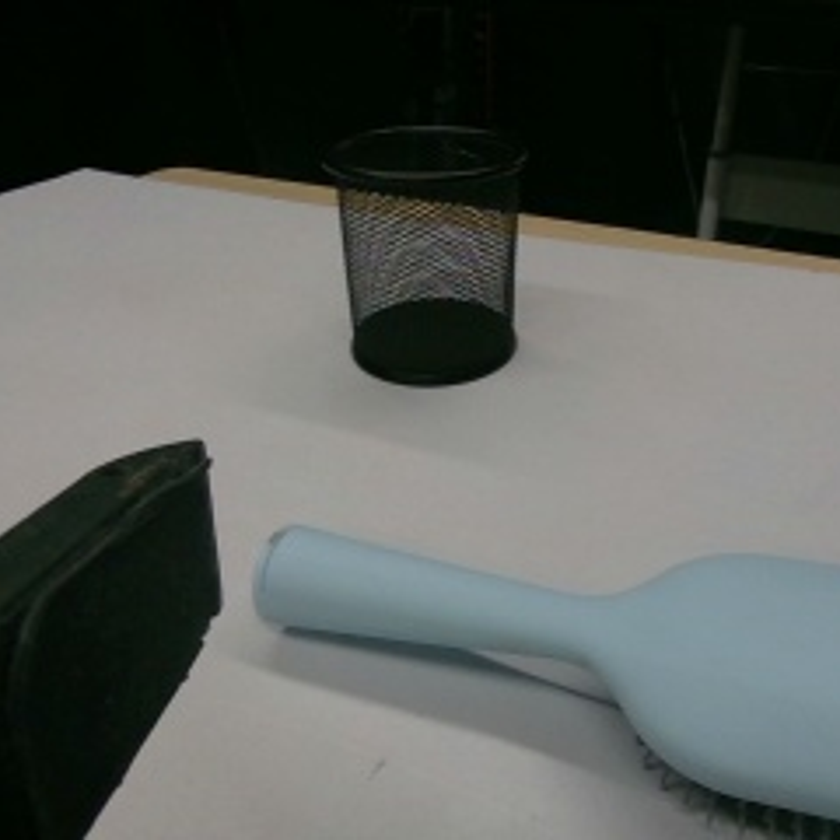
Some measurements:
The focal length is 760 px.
real length of the cup: 5.0 inches.
the brush handle width, estimated: 0.8 inches.
the cup physical width: 2.9 inches.
